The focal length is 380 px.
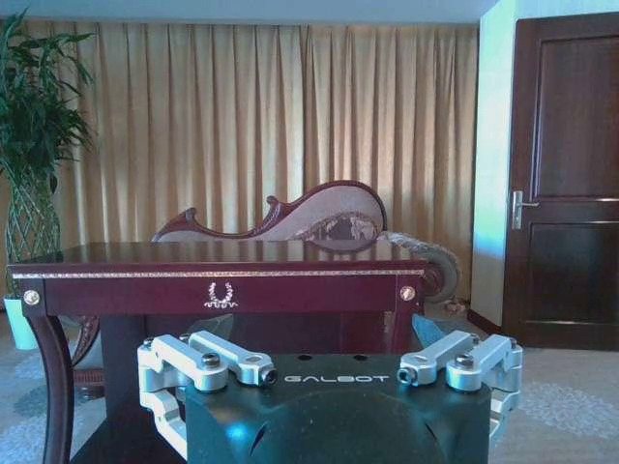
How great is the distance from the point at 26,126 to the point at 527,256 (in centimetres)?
323.0

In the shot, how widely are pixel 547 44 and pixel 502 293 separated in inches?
60.12

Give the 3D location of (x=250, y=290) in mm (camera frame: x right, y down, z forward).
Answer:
(-159, 162, 1090)

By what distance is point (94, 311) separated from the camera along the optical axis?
106.2cm

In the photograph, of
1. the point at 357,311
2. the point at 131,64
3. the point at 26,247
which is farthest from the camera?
the point at 131,64

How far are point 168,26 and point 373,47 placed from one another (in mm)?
1675

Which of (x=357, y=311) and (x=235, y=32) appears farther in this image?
(x=235, y=32)

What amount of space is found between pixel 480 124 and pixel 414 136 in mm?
598

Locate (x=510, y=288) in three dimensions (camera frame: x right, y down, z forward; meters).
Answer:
(1.306, 0.347, 2.403)

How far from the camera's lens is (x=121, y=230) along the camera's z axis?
317.1 cm

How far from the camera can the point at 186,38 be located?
303.2 cm

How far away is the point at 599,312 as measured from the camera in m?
2.328

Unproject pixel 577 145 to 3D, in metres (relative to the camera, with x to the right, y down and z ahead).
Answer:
(1.624, -0.530, 2.238)

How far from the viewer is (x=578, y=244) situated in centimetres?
229.5

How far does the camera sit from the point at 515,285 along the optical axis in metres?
2.392

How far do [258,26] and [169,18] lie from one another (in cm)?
68.3

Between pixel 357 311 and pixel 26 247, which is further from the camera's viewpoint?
pixel 26 247

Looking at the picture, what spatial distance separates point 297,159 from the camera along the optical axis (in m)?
3.128

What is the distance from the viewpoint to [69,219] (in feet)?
10.281

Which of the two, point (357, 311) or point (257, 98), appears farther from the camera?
point (257, 98)

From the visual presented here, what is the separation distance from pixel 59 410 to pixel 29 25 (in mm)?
3136

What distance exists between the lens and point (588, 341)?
2.345m

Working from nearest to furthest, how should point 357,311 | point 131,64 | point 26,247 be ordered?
point 357,311 < point 26,247 < point 131,64
